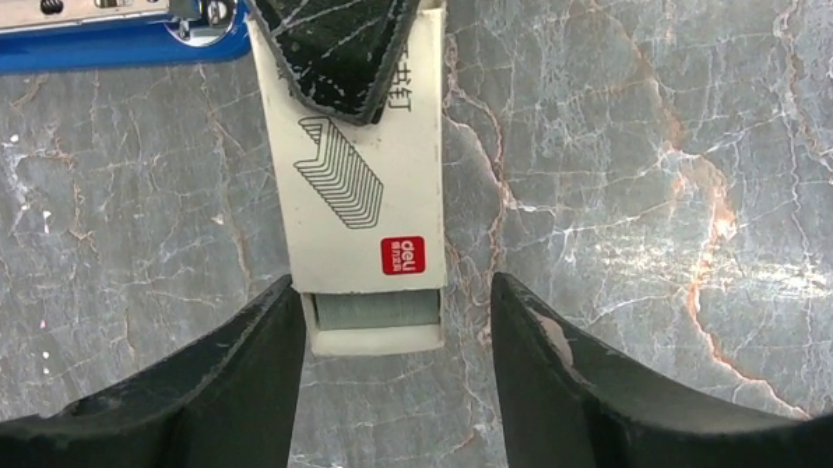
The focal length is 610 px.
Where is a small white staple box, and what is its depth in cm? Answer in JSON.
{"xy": [358, 173], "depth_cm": 10.8}
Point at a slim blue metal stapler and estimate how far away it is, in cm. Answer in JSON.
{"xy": [148, 7], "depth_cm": 17.7}
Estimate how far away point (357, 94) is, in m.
0.094
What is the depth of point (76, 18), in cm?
18.6
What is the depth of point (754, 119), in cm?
17.6
